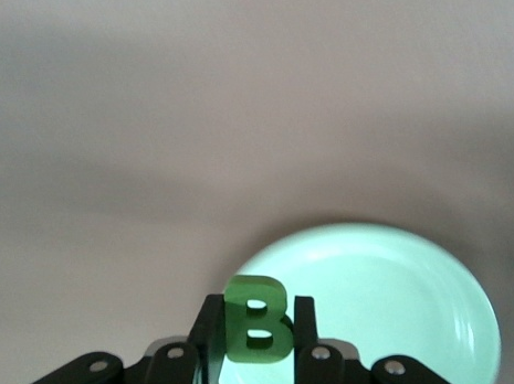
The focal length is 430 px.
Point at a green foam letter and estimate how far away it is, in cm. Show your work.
Location: (258, 327)
Edge pixels: (256, 276), (260, 362)
Span in pixels = √((260 - 256)² + (362 - 276)²) = 86 px
Physical span ≈ 3.2 cm
Distance from the camera = focal length · physical span / span in pixels = 430 · 3.2 / 86 = 16.0 cm
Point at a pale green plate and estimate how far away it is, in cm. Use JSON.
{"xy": [390, 294], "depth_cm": 30.4}
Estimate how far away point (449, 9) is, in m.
0.253
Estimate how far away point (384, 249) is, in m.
0.292
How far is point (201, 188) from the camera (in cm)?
29.6
